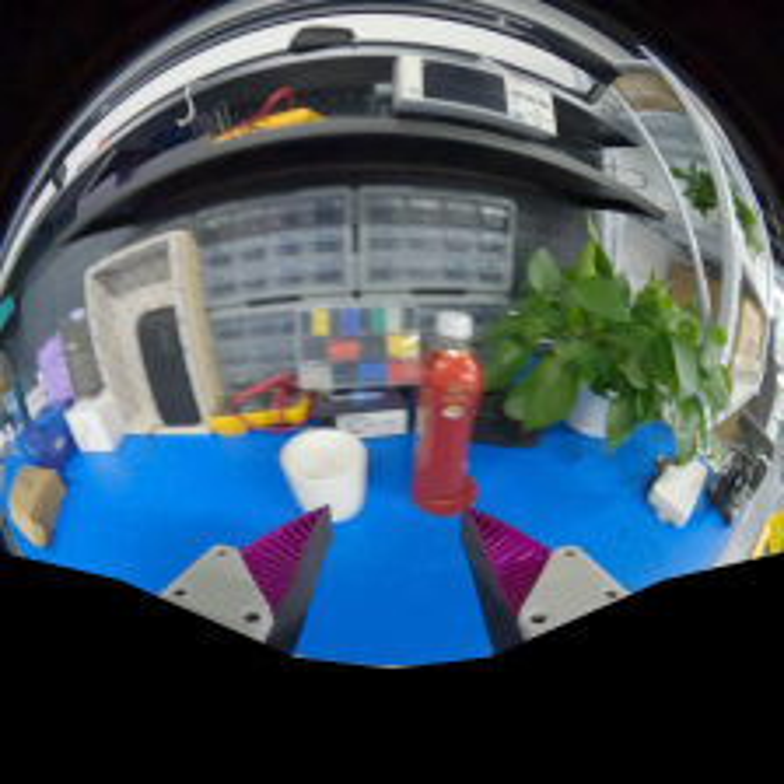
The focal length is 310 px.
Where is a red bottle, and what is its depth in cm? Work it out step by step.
Location: (449, 425)
Edges: (423, 412), (475, 416)
Apparent size = √((475 − 423)² + (416 − 412)²) = 52 px
Actual size ≈ 5.1 cm
Depth = focal length × actual size / apparent size = 310 × 5.1 / 52 = 30.4 cm
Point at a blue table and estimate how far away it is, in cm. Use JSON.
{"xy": [176, 526], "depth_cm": 28.7}
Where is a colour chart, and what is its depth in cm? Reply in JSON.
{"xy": [358, 351], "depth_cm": 48.2}
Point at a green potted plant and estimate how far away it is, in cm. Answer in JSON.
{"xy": [617, 344], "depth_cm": 32.6}
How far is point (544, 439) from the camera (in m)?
0.46
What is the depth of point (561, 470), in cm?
39.1
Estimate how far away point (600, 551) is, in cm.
25.8
